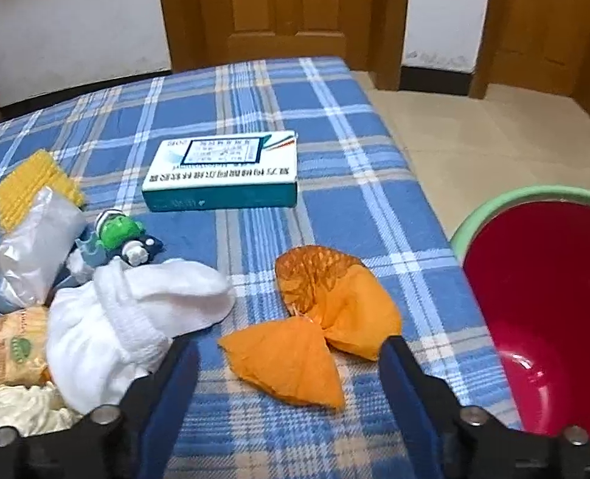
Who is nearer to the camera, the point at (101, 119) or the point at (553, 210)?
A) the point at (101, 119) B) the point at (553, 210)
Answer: B) the point at (553, 210)
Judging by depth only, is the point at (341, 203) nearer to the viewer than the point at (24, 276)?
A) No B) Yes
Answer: A) No
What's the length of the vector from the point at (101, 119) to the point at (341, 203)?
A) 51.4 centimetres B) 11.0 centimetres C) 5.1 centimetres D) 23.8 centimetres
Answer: D) 23.8 centimetres
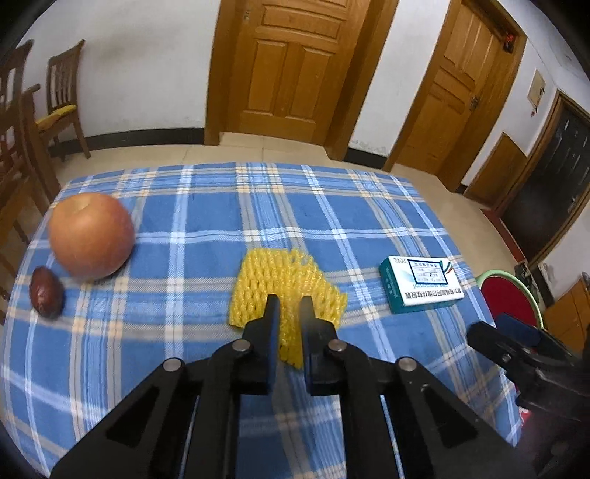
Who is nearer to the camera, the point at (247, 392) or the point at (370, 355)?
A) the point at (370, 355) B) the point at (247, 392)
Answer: B) the point at (247, 392)
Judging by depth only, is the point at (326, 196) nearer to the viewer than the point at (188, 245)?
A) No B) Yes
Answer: A) No
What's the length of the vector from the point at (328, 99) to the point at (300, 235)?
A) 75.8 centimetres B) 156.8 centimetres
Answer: B) 156.8 centimetres
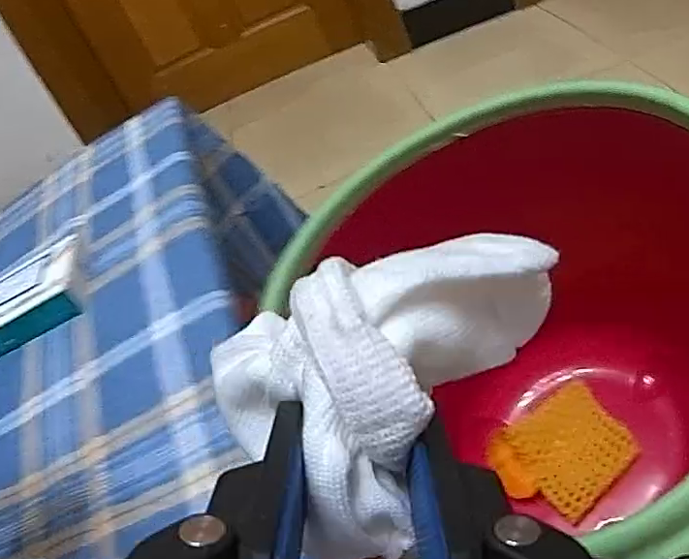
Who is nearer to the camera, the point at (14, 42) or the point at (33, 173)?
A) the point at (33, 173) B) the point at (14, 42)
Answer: B) the point at (14, 42)
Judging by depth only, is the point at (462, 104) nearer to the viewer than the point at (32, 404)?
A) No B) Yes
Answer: A) No
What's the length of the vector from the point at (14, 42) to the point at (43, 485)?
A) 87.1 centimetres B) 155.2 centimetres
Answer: B) 155.2 centimetres
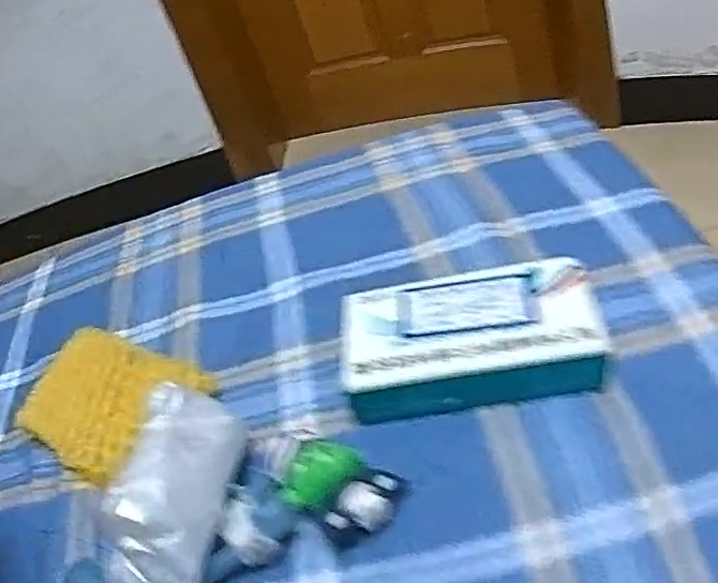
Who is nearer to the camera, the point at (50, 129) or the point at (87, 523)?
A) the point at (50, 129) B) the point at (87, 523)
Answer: B) the point at (87, 523)
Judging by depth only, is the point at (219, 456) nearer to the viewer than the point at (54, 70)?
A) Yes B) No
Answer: A) Yes
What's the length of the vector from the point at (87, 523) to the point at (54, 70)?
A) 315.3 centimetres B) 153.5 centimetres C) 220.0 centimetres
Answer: B) 153.5 centimetres
